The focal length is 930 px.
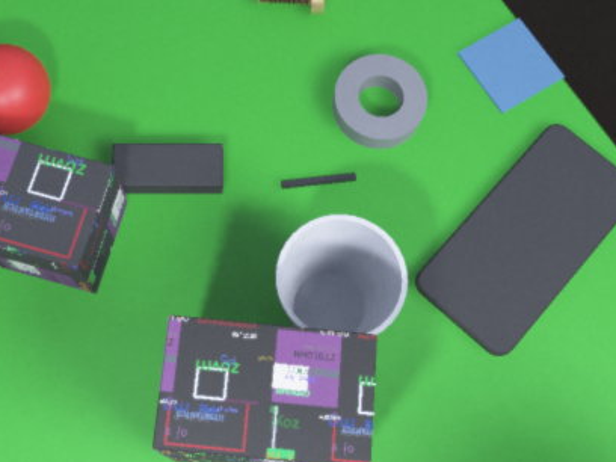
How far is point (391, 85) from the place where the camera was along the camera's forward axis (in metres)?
0.661

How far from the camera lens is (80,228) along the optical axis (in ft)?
1.803

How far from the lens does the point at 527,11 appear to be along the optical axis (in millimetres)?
1328

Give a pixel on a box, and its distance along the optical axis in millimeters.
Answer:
(266,397), 449 millimeters

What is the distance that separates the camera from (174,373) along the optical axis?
449mm

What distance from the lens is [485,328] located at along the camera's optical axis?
2.027ft

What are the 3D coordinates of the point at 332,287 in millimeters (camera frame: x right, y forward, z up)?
(16, 623, -37)

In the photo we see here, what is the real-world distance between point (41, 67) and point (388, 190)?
252 mm

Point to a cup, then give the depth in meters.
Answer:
(341,275), 0.626 meters

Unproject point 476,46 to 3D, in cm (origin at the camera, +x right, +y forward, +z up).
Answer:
(12.3, 68.1, 13.5)

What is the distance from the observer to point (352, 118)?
641mm

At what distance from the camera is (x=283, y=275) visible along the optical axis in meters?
0.545

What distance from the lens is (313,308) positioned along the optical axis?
61.8 centimetres

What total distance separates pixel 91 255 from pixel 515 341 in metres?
0.278
